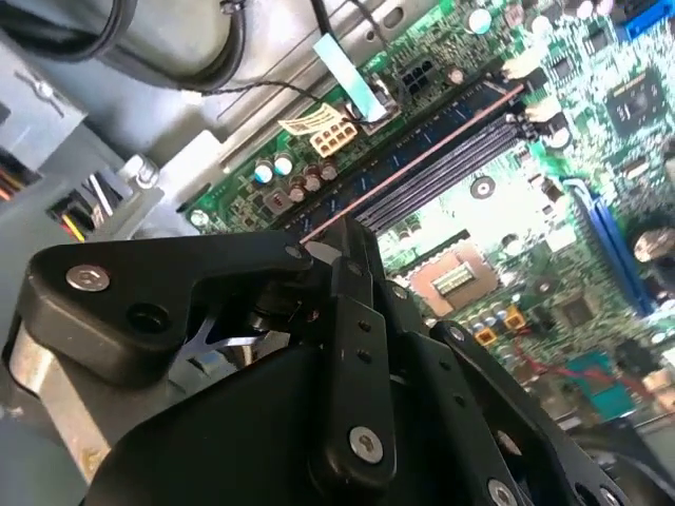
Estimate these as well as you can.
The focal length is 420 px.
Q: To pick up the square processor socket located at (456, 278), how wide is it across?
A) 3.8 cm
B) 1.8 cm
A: A
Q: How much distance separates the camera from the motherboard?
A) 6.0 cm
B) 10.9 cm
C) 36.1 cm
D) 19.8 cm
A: D
